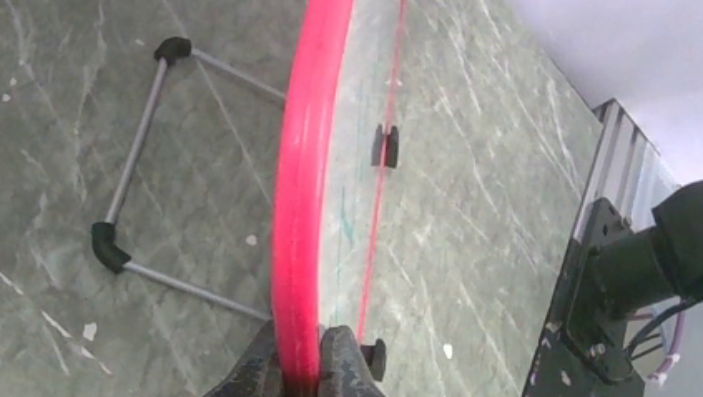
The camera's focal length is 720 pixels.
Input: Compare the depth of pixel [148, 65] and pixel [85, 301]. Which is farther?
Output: pixel [148, 65]
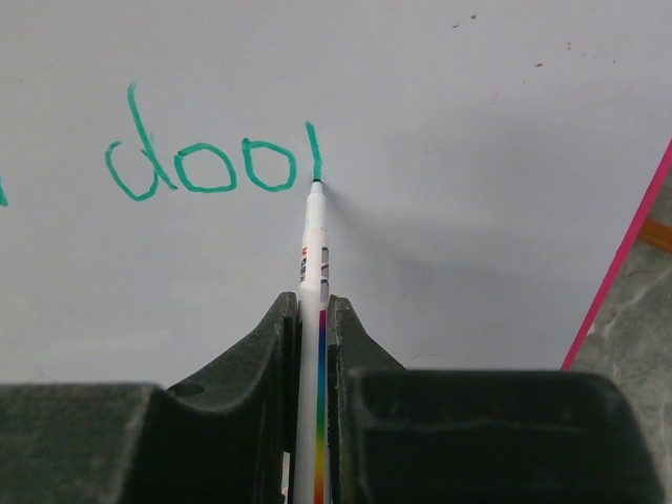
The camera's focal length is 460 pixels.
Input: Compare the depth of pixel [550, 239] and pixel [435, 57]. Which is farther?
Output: pixel [550, 239]
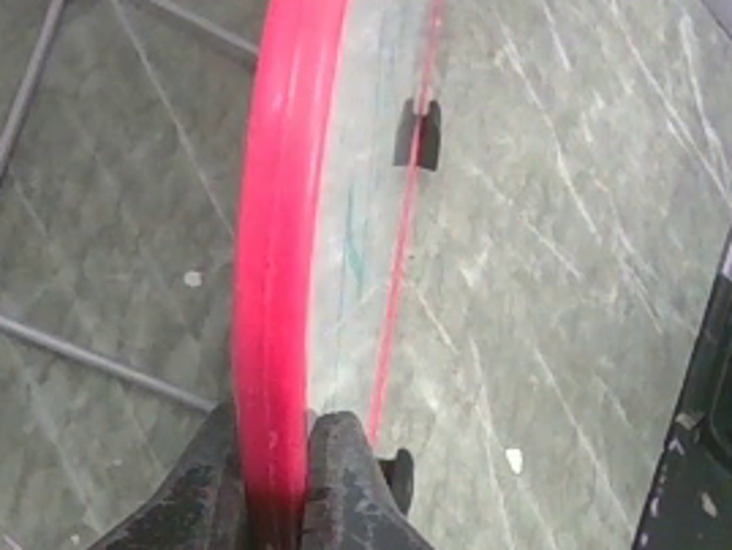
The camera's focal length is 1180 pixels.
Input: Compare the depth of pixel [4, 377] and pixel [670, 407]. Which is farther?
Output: pixel [670, 407]
